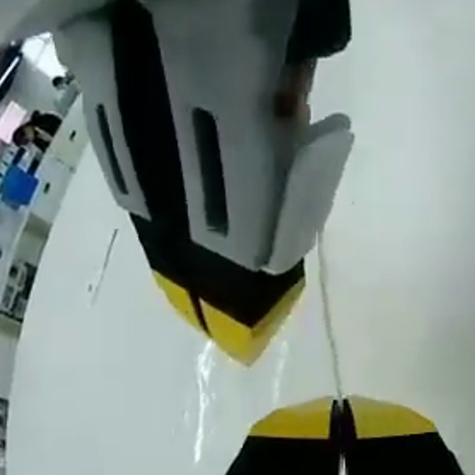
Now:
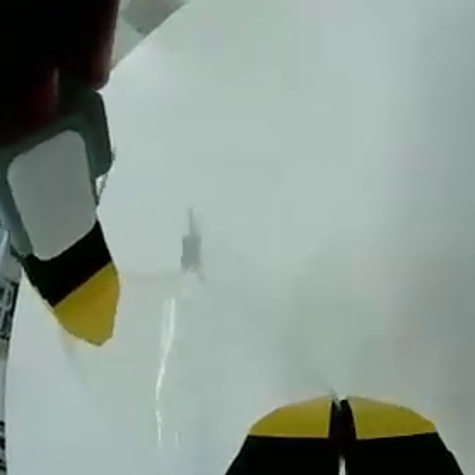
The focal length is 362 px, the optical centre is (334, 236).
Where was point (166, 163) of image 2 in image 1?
hidden
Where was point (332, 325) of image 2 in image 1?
[370, 326]
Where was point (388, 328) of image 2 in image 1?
[425, 333]
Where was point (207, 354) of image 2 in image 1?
hidden
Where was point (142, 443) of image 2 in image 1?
[162, 430]
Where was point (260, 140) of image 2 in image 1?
hidden
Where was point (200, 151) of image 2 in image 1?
hidden
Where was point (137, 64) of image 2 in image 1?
hidden
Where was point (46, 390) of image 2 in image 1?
[64, 371]
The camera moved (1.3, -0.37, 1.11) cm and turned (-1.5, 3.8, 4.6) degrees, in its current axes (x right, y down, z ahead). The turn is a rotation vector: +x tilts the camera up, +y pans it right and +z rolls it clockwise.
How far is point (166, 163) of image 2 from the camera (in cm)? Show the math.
In image 1: hidden, so can't triangulate
Estimated depth ≈ 38.8 cm
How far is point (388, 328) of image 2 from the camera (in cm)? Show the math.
In image 1: (425, 333)
Lens distortion: too large to triangulate
Estimated depth ≈ 18.6 cm
